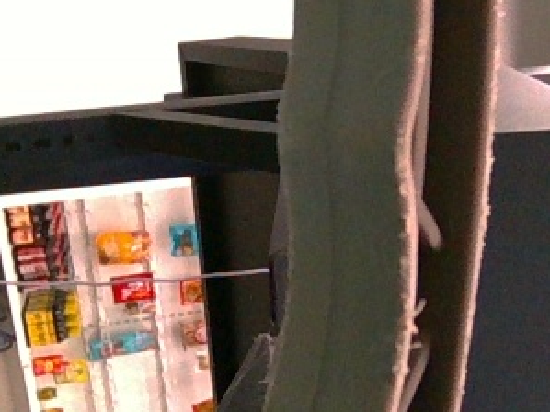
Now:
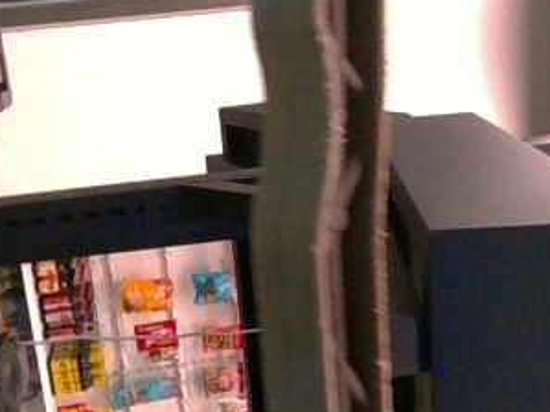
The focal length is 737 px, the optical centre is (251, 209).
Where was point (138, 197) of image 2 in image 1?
[67, 127]
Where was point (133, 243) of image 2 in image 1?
[62, 179]
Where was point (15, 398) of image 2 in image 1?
on the gripper
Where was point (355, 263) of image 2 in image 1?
moved
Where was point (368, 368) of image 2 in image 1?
moved
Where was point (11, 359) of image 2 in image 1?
on the gripper
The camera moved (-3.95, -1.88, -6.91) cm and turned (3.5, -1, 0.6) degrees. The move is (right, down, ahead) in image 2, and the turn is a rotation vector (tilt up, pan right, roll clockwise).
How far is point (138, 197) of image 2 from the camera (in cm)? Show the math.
In image 1: (67, 127)
Lens distortion: small
With the camera's turn undone = (67, 127) rotated by (-3.5, 1, -0.6) degrees = (81, 174)
Disparity in x = 81 − 138 = -57 px
Pixels from centre = 81 − 251 = -170 px
Depth = (focal length × move right − pixels from centre × move ahead) ÷ disparity = (737 × (-3.95) − (-170) × (-6.91)) ÷ (-57) = (-2911.15 − 1174.7) ÷ (-57) = -4085.85 ÷ (-57) = 71.7 cm
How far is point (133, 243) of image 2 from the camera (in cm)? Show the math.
In image 1: (62, 179)
Lens distortion: small
With the camera's turn undone = (62, 179) rotated by (-3.5, 1, -0.6) degrees = (76, 226)
Disparity in x = 76 − 133 = -57 px
Pixels from centre = 76 − 251 = -175 px
Depth = (focal length × move right − pixels from centre × move ahead) ÷ disparity = (737 × (-3.95) − (-175) × (-6.91)) ÷ (-57) = (-2911.15 − 1209.25) ÷ (-57) = -4120.4 ÷ (-57) = 72.3 cm
